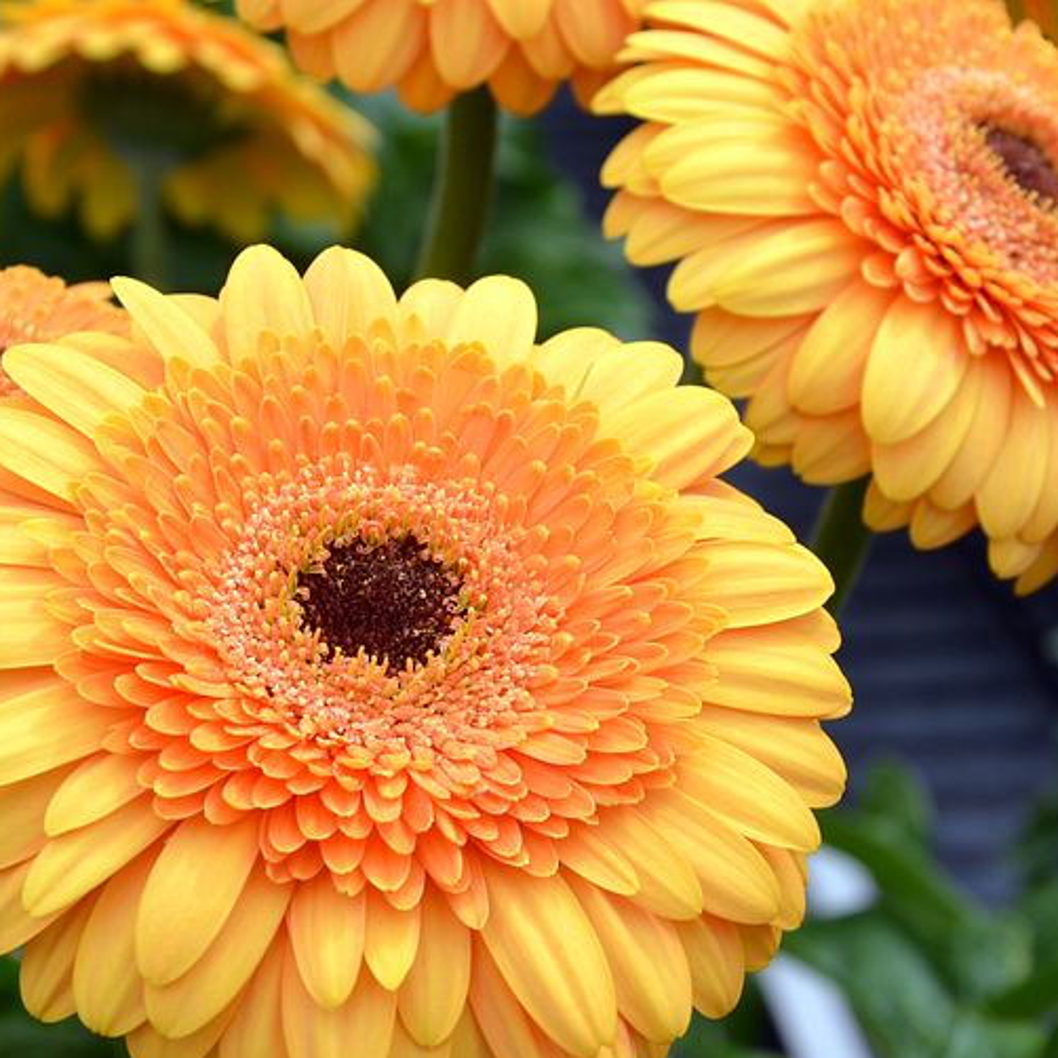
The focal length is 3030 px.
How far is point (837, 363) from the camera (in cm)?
35.1
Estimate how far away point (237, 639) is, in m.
0.321
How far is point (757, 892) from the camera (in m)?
0.303
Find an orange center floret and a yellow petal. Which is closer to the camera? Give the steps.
Orange center floret: at (382, 610), depth ≈ 33.7 cm
Yellow petal: at (551, 959), depth ≈ 29.7 cm
Compare the depths: 29.7 < 33.7
Closer to the camera: yellow petal
